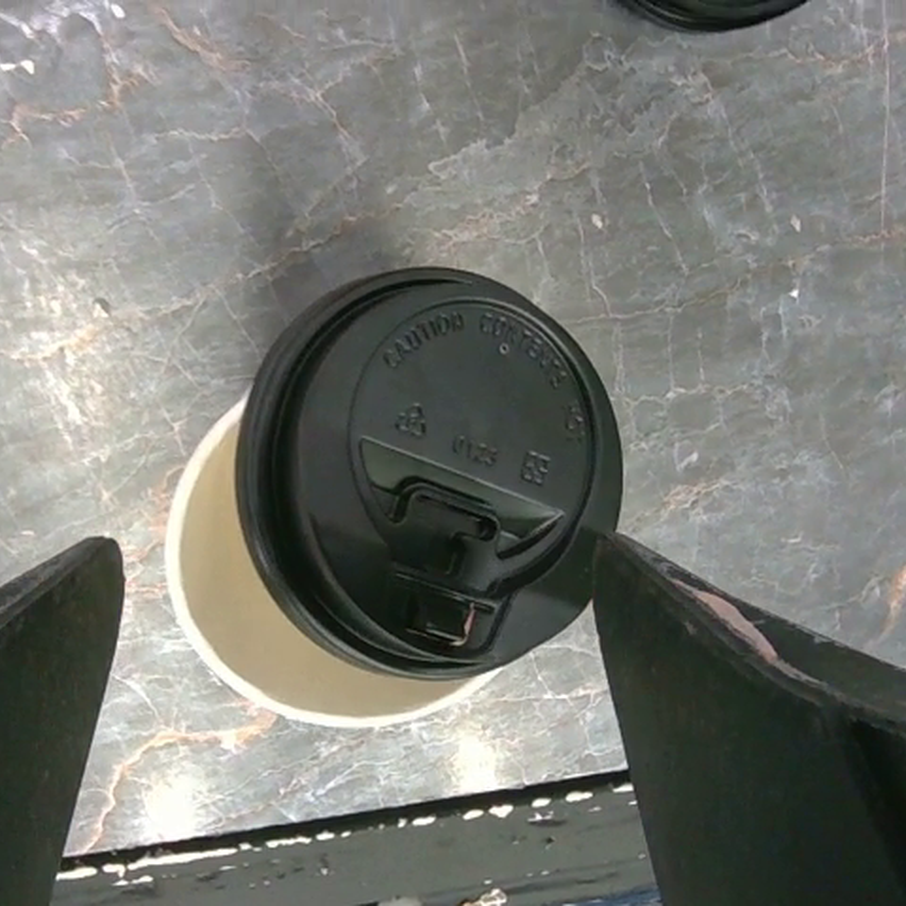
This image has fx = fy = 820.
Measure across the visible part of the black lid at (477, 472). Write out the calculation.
True size ≈ 8.5 cm
Opposite edges: (236, 472), (620, 472)
Size in the image = 620 - 236 = 384 px
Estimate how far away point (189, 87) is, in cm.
24.9
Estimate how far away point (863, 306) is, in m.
0.295
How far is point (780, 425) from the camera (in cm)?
30.5
